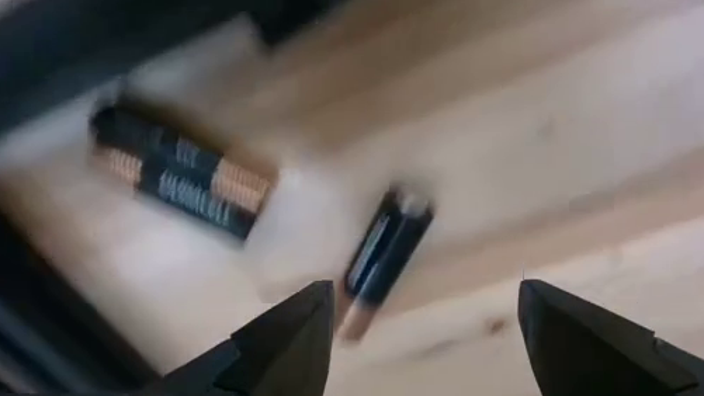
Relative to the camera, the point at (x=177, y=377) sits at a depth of 2.5 in.
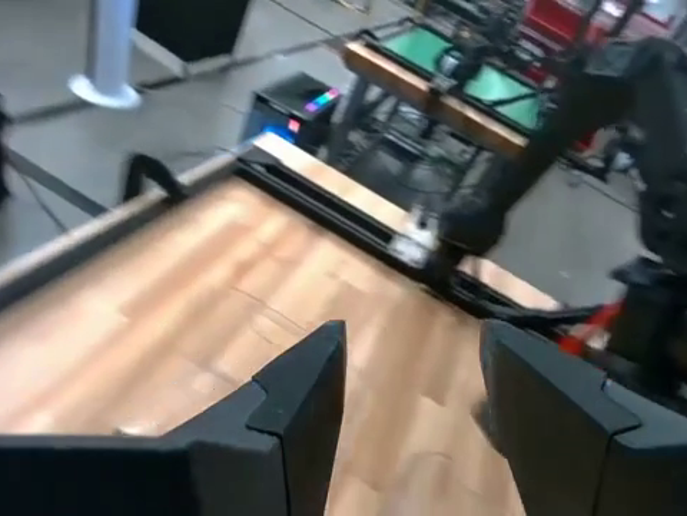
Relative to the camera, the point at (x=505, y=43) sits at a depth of 67.6 in.
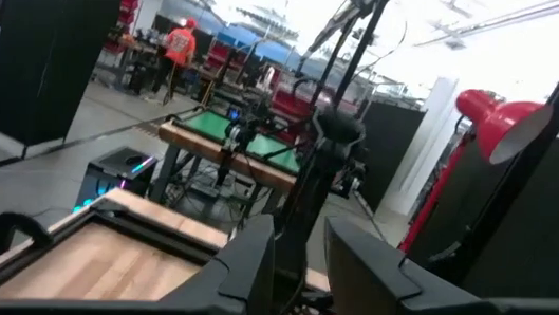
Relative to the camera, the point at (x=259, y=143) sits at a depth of 87.1 in.
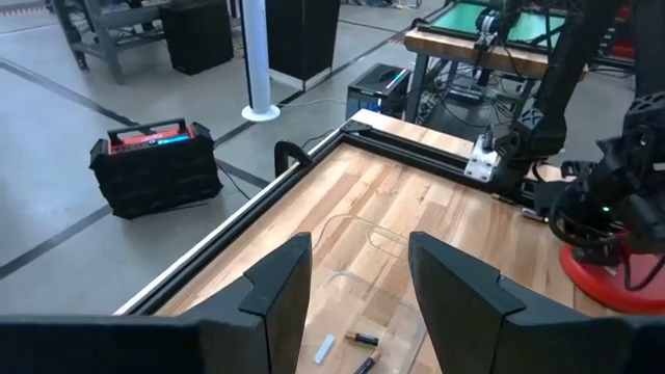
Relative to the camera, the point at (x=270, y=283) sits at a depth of 2.7 in.
